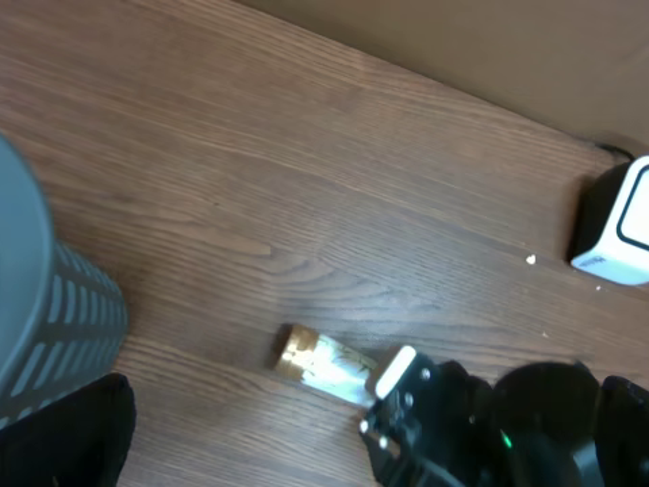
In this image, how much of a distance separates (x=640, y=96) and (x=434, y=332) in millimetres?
327

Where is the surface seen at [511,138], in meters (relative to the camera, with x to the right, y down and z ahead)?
(0.225, -0.126, 0.510)

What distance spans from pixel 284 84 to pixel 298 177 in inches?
4.28

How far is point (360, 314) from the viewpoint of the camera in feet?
1.477

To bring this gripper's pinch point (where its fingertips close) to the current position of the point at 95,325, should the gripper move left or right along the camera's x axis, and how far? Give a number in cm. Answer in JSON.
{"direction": "left", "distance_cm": 15.3}

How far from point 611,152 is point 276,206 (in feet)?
1.385

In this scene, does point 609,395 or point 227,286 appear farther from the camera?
point 227,286

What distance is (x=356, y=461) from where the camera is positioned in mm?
422

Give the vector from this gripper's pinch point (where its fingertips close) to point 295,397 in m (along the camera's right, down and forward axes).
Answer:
(-0.034, 0.115, 0.333)

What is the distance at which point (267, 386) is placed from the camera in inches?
16.81

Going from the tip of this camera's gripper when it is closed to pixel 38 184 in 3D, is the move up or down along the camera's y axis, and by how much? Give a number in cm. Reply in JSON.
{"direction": "up", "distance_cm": 5.6}

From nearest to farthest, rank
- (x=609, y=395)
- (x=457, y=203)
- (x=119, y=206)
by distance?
(x=609, y=395)
(x=119, y=206)
(x=457, y=203)

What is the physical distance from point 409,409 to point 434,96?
369mm

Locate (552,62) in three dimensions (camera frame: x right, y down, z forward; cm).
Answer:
(23.5, -18.6, 43.3)

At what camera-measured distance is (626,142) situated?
50.1 centimetres

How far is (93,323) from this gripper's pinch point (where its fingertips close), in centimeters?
24.6

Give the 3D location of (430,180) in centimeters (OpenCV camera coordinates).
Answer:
(12.0, -7.1, 48.8)

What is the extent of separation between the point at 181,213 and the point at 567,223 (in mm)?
431

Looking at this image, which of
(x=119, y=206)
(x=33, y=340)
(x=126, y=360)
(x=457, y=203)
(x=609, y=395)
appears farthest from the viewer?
(x=457, y=203)

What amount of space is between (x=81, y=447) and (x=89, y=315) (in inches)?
8.55

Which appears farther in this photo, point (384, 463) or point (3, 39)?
point (3, 39)

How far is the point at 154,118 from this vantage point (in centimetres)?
46.7

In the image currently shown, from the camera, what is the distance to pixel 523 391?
22.9cm

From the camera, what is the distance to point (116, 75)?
0.471 meters

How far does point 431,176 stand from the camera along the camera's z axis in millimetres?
489

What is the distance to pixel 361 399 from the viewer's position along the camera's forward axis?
1.325 ft

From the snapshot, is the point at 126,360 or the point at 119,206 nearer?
the point at 126,360
